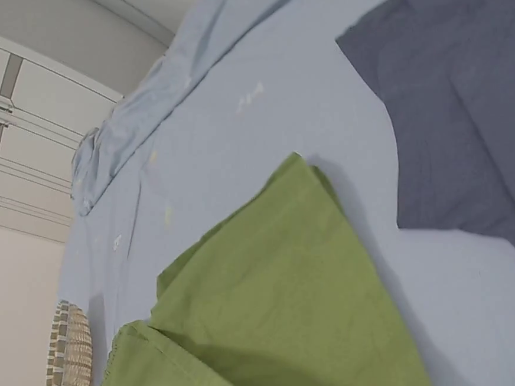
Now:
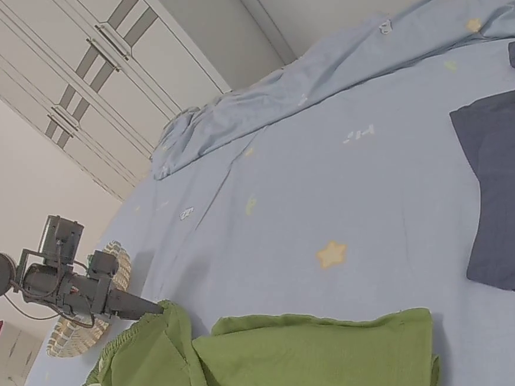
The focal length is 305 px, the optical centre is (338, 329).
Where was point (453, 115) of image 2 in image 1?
[340, 41]
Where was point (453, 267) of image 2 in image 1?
[382, 218]
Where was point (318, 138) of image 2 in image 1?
[212, 117]
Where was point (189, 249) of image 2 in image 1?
[129, 282]
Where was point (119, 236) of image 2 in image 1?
[67, 292]
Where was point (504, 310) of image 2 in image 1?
[452, 256]
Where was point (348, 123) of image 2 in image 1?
[236, 89]
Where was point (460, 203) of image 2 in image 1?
[373, 140]
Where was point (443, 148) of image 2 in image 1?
[339, 81]
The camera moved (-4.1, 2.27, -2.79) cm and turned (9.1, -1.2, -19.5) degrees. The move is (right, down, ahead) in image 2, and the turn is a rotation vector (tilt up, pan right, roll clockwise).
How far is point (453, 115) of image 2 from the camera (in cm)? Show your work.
Match in image 1: (340, 41)
Lens distortion: too large to triangulate
Estimated depth: about 32.7 cm
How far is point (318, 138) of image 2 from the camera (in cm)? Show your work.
Match in image 1: (212, 117)
Lens distortion: too large to triangulate
Estimated depth: about 46.7 cm
